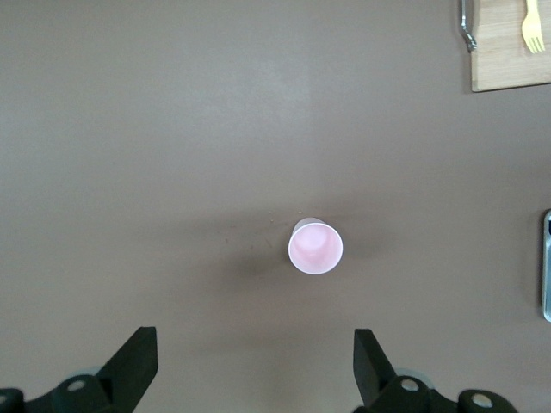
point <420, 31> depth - 0.50 metres
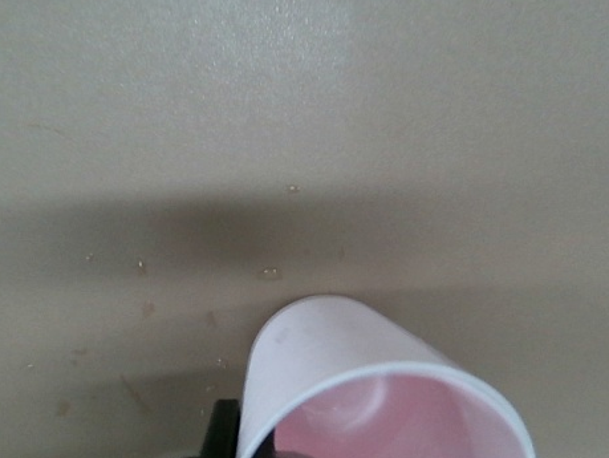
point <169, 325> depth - 0.19 metres
